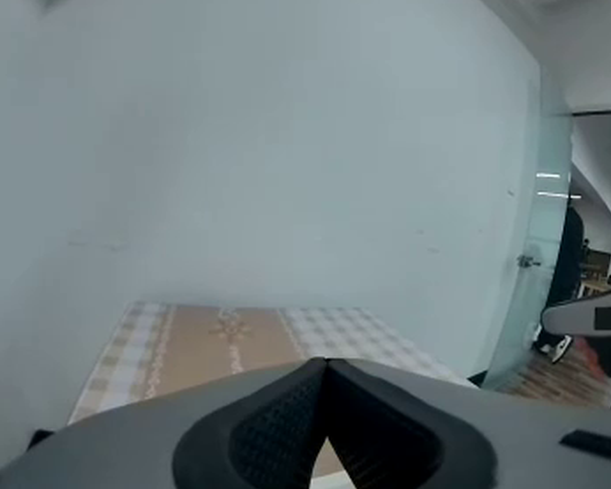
How far away does the table at [218, 341] sit from the point where this was shot, in inches? Answer: 24 inches
Distance of pixel [265, 157] from the lens, in inches? Answer: 32 inches
Between pixel [551, 133] and pixel [258, 66], which is nearer the lens? Answer: Pixel [258, 66]
What's the depth of pixel [110, 62] in this frame, in inches? Answer: 23 inches
What is the direct line distance between the table at [218, 341] and pixel [417, 214], in inches? Answer: 36 inches
What is the distance between the camera and pixel [449, 105], in inches? Answer: 42 inches
What's the length of the vector from pixel [265, 157] to pixel [110, 62], in inches? Answer: 22 inches
How far does pixel [514, 76] lie from the point of view of this shot, in inches? Answer: 48 inches
